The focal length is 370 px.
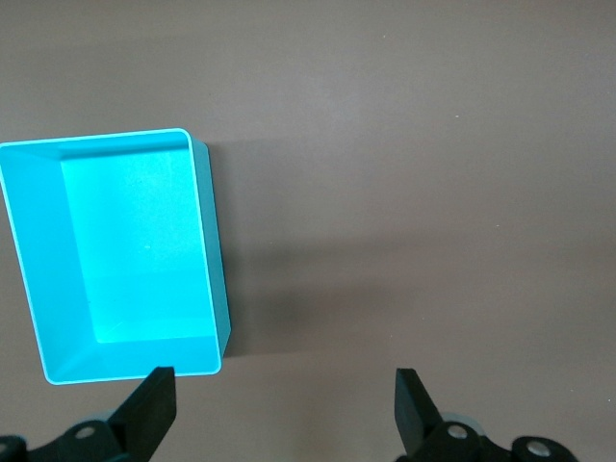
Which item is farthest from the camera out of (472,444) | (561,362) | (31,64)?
(561,362)

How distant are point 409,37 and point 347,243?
0.301 meters

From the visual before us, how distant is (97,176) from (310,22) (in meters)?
0.377

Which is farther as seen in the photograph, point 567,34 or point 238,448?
point 238,448

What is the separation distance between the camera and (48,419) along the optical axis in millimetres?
626

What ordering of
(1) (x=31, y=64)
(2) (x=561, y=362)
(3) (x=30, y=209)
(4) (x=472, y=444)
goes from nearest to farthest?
(4) (x=472, y=444) < (3) (x=30, y=209) < (1) (x=31, y=64) < (2) (x=561, y=362)

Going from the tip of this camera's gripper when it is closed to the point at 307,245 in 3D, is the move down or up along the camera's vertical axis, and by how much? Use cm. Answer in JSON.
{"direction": "up", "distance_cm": 4.6}

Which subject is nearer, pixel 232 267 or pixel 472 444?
pixel 472 444

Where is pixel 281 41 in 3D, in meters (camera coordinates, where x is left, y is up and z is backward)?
(0.041, 0.267, -0.512)

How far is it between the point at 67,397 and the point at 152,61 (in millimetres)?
556

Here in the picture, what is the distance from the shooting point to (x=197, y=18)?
0.508m

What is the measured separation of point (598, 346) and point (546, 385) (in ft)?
0.334

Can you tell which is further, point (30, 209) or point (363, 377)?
point (363, 377)

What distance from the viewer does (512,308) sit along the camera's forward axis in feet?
1.899

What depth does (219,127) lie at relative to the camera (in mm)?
534

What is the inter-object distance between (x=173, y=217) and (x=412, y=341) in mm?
417

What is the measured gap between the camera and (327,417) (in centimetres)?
61.8

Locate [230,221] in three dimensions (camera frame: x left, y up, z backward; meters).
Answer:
(0.120, 0.020, -0.559)

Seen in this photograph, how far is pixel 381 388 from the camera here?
60.7cm

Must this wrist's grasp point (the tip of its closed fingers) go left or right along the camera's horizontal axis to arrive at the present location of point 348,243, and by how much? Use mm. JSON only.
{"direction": "right", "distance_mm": 67}

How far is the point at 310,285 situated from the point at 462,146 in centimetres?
30.2

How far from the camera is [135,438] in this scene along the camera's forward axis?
0.384 ft

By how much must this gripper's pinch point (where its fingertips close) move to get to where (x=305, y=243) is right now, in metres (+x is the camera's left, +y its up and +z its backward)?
(-0.002, 0.050, -0.399)

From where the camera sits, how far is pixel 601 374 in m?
0.598

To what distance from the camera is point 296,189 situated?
0.549 metres

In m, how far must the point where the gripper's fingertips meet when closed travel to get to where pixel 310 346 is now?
0.446

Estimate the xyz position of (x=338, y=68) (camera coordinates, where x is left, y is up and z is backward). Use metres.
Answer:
(-0.038, 0.232, -0.517)
